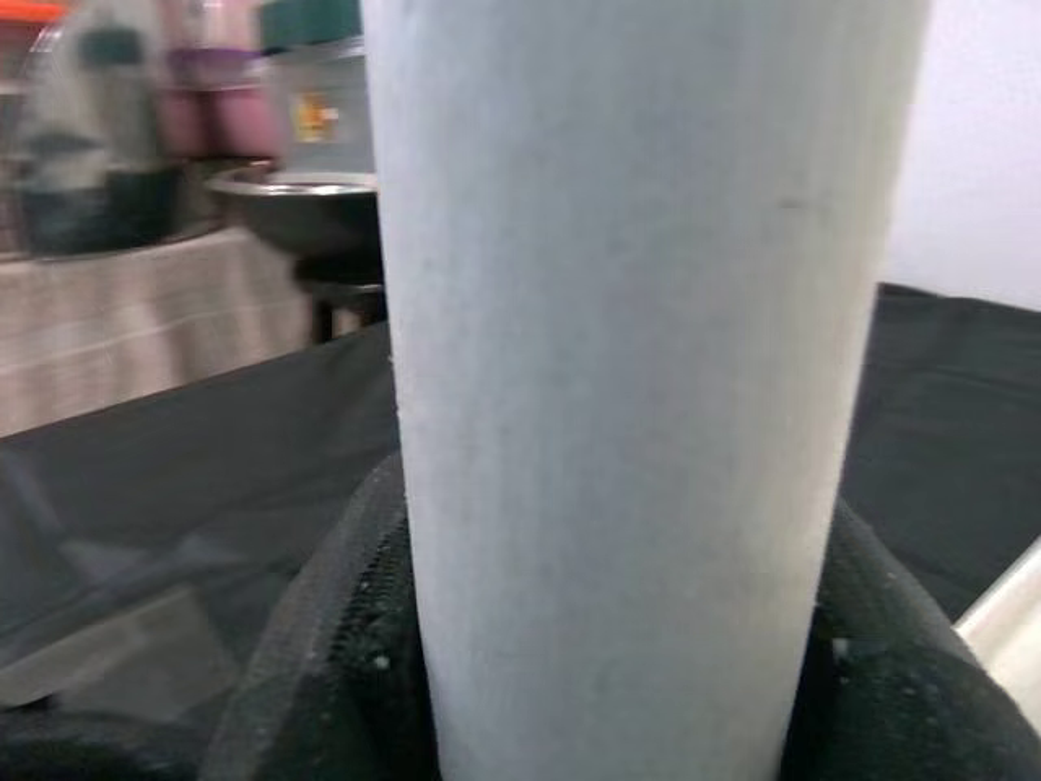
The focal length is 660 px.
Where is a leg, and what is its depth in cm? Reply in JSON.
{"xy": [636, 326], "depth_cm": 4.9}
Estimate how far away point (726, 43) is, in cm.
4.4
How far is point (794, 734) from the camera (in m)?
0.064
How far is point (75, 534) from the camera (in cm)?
28.8
